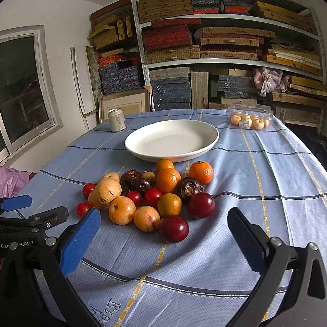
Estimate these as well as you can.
Q1. ok so point (168, 88) and the dark red plum @ (172, 229), which one is further away from the camera in this shot
Format: JSON
A1. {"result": "point (168, 88)"}

Q2. Compare the depth of point (154, 175) and point (274, 118); which is closer to the camera? Format: JSON
A2. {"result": "point (154, 175)"}

Q3. How far into the scene is point (53, 83), counting from the camera? Give it in cm. Format: JSON
A3. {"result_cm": 103.3}

Q4. Is point (61, 162) less than 73 cm away from where the picture was taken? Format: JSON
A4. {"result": true}

